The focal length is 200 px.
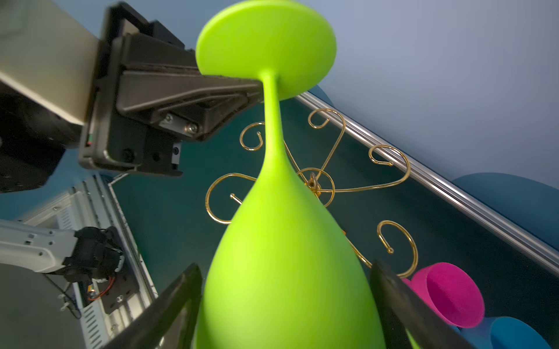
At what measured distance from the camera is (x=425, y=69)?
17.53 inches

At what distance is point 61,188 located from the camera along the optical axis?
616 mm

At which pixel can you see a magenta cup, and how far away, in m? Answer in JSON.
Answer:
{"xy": [448, 293], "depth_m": 0.364}

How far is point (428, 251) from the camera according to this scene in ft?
1.636

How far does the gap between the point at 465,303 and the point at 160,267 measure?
0.640 m

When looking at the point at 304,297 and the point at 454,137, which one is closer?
the point at 304,297

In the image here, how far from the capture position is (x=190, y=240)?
53.5cm

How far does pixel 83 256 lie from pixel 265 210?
21.28 inches

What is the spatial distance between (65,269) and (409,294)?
581 millimetres

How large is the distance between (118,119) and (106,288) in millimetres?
569

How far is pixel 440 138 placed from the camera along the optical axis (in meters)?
0.505

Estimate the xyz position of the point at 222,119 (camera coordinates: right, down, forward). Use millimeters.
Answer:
(-44, -28, 147)

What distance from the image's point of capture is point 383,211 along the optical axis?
560mm

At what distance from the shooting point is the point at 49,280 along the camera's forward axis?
46.9cm

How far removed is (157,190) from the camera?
62.1 centimetres

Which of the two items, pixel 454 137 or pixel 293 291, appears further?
pixel 454 137

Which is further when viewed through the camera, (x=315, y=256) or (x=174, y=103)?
(x=174, y=103)

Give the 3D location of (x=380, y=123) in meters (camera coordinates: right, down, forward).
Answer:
(0.309, -0.104, 0.614)
